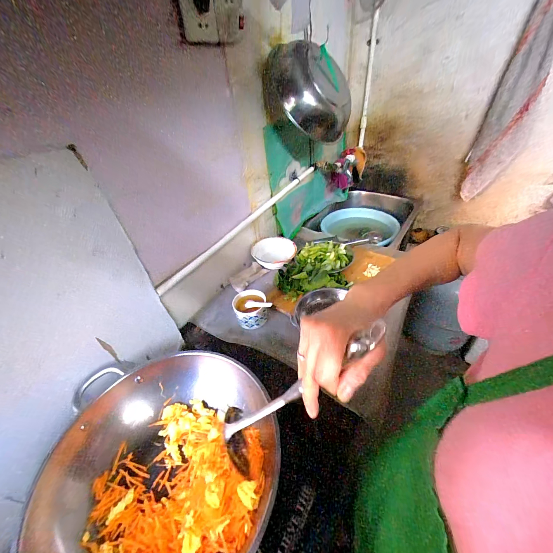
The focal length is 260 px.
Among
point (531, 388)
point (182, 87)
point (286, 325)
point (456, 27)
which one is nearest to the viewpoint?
point (531, 388)

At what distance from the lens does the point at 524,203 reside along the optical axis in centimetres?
103.5

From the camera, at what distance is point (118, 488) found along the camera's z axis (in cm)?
42.2

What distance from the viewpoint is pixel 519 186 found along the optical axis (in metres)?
1.021

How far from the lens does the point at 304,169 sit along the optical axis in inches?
42.24

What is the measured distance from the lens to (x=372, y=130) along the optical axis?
3.922ft

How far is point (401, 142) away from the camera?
3.895 ft

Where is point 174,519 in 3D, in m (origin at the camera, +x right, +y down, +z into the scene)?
(-0.150, 0.359, 0.378)

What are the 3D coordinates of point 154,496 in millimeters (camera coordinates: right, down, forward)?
(-199, 360, 419)

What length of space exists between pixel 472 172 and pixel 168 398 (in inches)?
52.85

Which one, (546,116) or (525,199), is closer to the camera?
(546,116)

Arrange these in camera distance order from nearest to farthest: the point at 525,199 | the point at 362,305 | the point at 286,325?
the point at 362,305 → the point at 286,325 → the point at 525,199

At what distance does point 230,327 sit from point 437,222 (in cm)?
112.0

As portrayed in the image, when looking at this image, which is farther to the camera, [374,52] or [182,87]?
[374,52]

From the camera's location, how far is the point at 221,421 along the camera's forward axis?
1.588 feet

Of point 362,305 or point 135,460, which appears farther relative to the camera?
point 135,460

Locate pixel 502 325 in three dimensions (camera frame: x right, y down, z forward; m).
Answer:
(0.204, 0.044, 0.232)

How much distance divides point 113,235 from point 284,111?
576 mm

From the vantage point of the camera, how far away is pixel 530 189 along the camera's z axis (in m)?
1.012

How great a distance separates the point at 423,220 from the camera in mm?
1266

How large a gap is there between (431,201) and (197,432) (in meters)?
1.351

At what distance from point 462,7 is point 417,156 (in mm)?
523

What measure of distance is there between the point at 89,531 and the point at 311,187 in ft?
3.942
